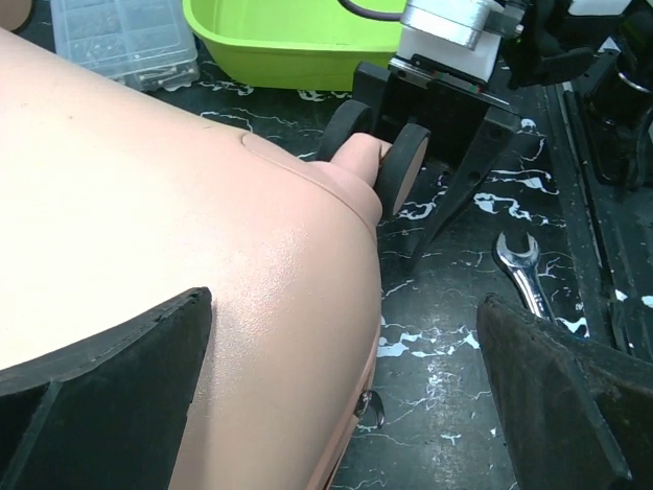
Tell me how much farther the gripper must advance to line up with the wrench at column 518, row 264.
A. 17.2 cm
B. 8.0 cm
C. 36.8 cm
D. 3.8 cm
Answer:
A
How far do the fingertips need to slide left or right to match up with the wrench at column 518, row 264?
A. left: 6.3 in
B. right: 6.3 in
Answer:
B
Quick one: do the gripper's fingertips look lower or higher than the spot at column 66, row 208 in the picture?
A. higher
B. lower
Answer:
B
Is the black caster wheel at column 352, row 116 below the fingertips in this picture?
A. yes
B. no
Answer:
B
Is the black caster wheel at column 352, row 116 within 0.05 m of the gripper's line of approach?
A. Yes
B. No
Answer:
A
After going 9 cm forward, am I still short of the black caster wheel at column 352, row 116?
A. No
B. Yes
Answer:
B
